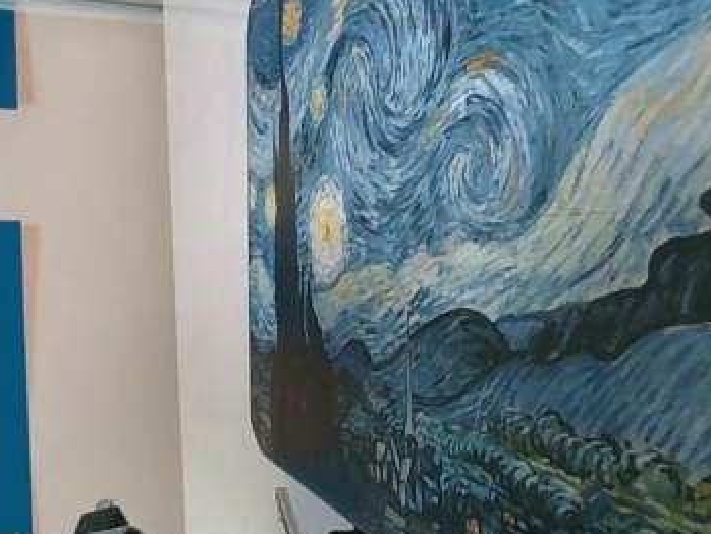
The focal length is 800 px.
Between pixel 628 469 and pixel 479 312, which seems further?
pixel 479 312

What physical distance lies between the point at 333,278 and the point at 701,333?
94mm

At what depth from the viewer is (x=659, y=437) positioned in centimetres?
8.8

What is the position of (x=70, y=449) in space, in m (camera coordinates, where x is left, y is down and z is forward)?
(0.267, 0.171, 0.727)

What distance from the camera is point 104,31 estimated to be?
80.5cm

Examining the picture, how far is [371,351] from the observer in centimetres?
15.2

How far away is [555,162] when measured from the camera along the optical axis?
102 mm

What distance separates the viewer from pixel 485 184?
11.5cm

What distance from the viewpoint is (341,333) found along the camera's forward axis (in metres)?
0.166

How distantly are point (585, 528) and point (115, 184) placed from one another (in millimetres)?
745

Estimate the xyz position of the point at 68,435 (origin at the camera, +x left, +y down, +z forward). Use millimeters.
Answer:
(269, 157, 728)

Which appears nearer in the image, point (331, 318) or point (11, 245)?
point (331, 318)

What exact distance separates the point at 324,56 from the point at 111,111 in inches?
26.68

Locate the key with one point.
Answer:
[290, 532]

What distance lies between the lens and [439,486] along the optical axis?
0.129m

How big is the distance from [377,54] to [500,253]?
53 mm

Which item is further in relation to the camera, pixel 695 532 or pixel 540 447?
pixel 540 447

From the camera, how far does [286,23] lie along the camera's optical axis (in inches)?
7.59
